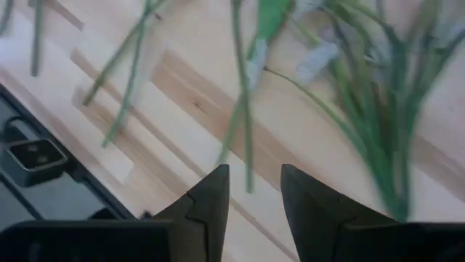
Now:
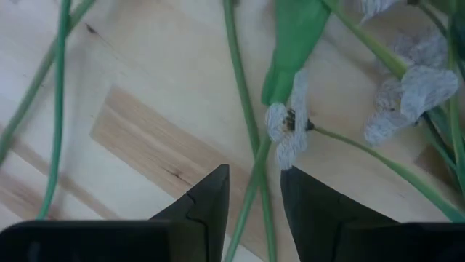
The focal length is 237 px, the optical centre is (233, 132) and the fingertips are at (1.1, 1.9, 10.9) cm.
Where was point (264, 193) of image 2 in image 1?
[246, 121]
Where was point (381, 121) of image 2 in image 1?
[306, 63]
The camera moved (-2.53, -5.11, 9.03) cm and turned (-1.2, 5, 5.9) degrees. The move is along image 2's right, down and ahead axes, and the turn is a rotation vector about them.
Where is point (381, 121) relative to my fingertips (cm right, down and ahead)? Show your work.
Match in image 1: (306, 63)
Lens distortion: small
Corrected for the turn = (306, 63) rotated by (1.2, -5, -5.9) degrees = (277, 53)
Parallax in x = 277 − 381 = -104 px
Pixels from centre = 277 − 233 = 44 px
Depth = (focal length × move right − pixels from centre × move ahead) / parallax = (237 × (-2.53) − 44 × 9.03) / (-104) = (-599.61 − 397.32) / (-104) = -996.93 / (-104) = 9.6 cm
Right of the camera = (x − centre x) × depth / focal length = (381 − 233) × 9.6 / 237 = 6.0 cm
Down from the camera = (y − centre y) × depth / focal length = (121 − 132) × 9.6 / 237 = -0.4 cm
From the fingertips = (right, down, depth) − fingertips = (6.0, -0.4, 9.6) − (1.1, 1.9, 10.9) = (4.9, -2.3, -1.3) cm
Between the fingers? no
